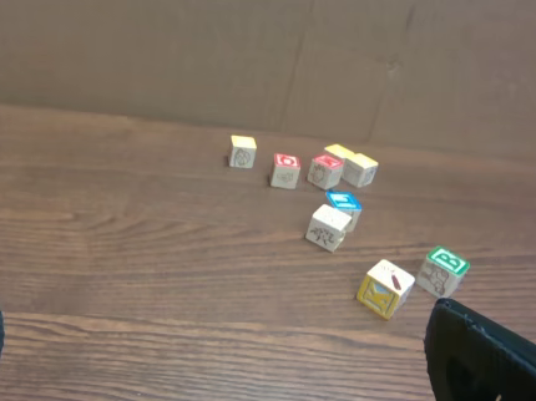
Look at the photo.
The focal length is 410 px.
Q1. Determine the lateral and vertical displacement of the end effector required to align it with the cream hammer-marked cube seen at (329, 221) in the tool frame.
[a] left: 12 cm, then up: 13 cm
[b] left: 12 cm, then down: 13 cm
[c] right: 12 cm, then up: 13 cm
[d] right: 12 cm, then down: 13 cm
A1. d

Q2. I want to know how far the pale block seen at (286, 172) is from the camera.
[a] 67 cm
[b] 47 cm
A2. b

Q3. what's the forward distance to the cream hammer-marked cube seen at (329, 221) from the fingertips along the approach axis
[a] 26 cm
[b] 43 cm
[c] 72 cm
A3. a

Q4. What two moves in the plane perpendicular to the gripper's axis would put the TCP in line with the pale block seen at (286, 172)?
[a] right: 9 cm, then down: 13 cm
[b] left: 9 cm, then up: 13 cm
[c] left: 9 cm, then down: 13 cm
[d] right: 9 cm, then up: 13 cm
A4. a

